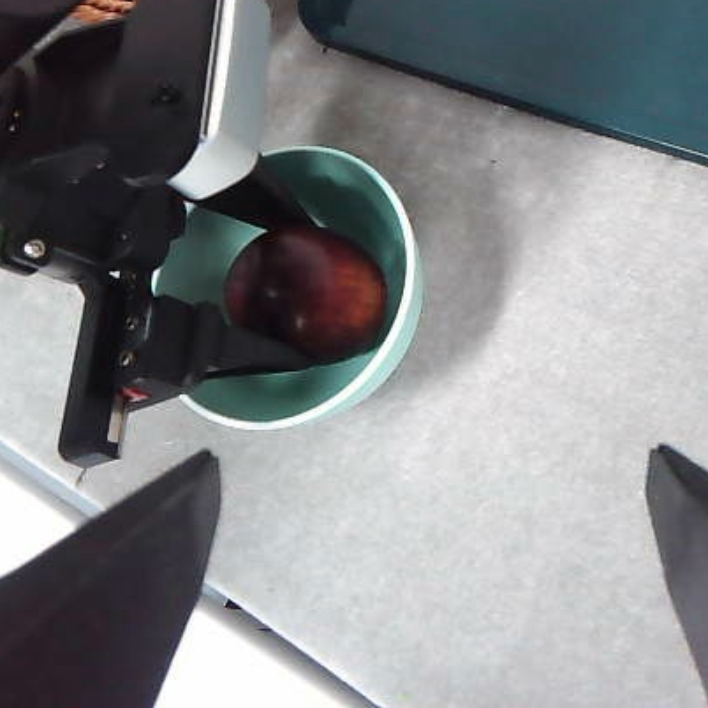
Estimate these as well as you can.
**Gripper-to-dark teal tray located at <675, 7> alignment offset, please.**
10.9 cm to the right, 5.8 cm up

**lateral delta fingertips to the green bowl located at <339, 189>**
4.2 cm to the left

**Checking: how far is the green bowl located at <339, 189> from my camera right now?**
34.5 cm

